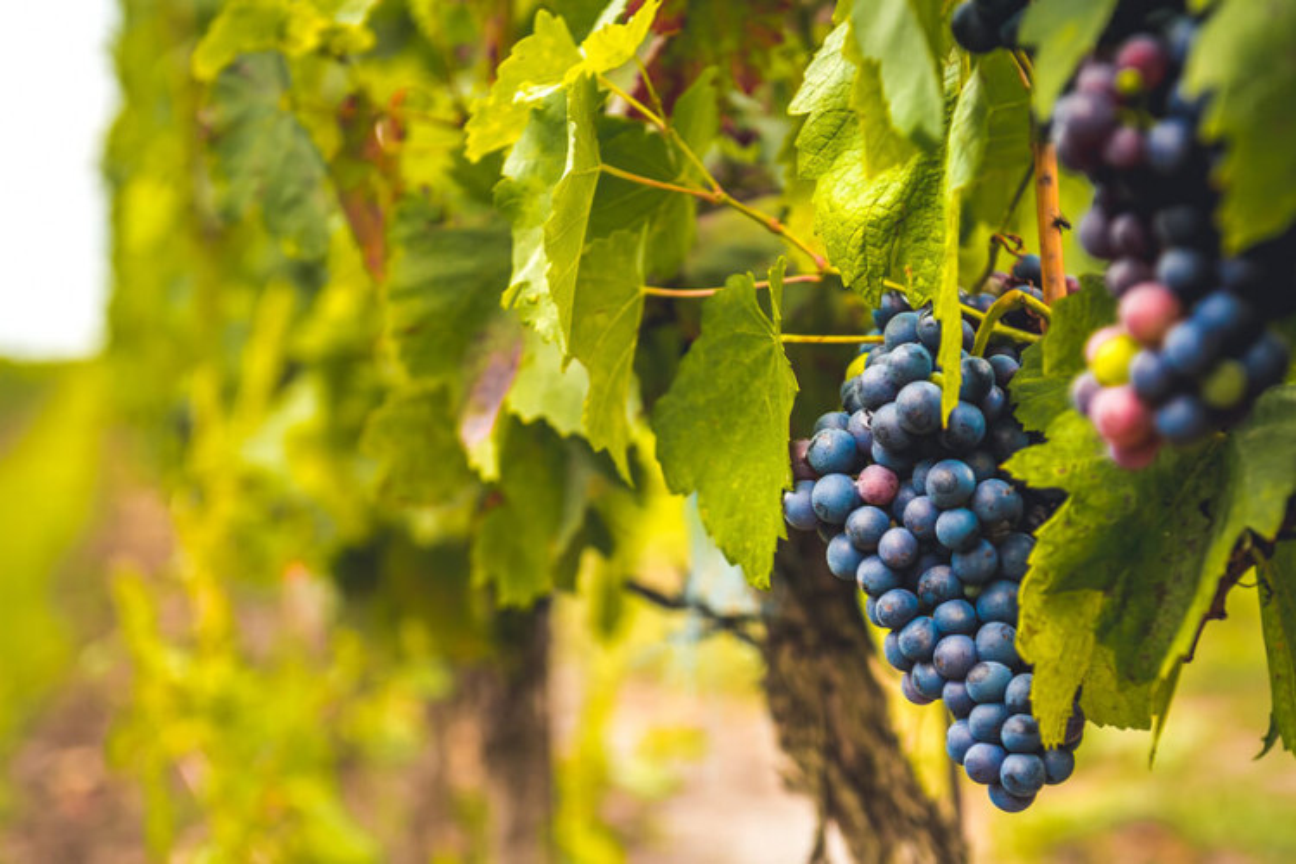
What distance separates the grape bunch at pixel (939,540) from the camera? Use cm. Format: JSON -> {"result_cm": 49.8}
Estimate the distance from the camera to the grape leaf at pixel (733,427). Use cm. Format: JSON -> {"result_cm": 57.8}
Measure the straight-line distance from the grape bunch at pixel (939,540) to the grape leaf at pixel (733,427). Use cm. Format: JSON -> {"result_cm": 10.6}
What's the depth of the surface at (329,128) in this frame? Use cm. Format: JSON -> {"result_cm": 86.0}
Could you figure out which of the surface at (1179,355) and the surface at (1086,586) is farther away? Format: JSON -> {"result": "surface at (1086,586)"}
What's the distance from my viewpoint to the surface at (1272,564)? Use cm. Format: JSON -> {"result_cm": 49.6}
